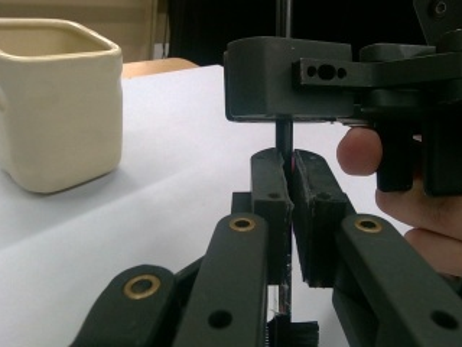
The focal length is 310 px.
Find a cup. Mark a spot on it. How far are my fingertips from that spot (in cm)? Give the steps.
Where the fingertips would meet: at (280, 194), depth ≈ 11.4 cm
Cup: at (44, 65), depth ≈ 18.6 cm
Forward = object depth - fingertip depth = 18.6 - 11.4 = 7.2 cm
Right of the fingertips ≈ -13.6 cm
Down from the fingertips ≈ -7.2 cm
Straight-line distance = √(forward² + right² + down²) = √(7.2² + (-13.6)² + (-7.2)²) = 17.0 cm
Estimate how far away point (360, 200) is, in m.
0.335
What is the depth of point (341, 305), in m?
0.078
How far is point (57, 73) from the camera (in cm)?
19.4
